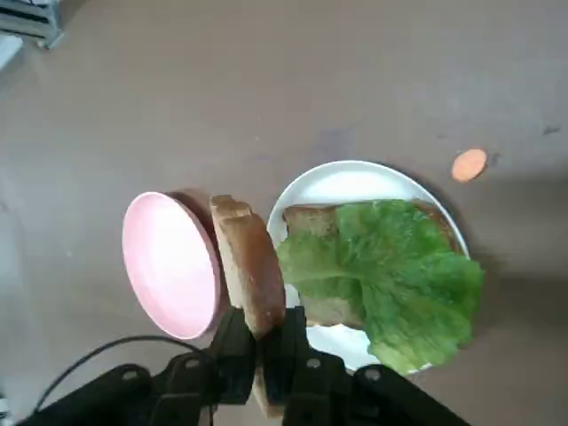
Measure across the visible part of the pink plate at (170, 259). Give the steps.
True size ≈ 19.5 cm
Edges: (147, 192), (195, 336)
Apparent size = √((195 - 147)² + (336 - 192)²) = 152 px
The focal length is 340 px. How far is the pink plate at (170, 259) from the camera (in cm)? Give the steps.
Depth = focal length × true size / apparent size = 340 × 19.5 / 152 = 43.6 cm
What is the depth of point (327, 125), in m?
0.299
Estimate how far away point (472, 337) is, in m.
0.259
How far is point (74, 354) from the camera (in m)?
0.812
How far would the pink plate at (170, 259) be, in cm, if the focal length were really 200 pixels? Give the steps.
Depth = focal length × true size / apparent size = 200 × 19.5 / 152 = 25.7 cm
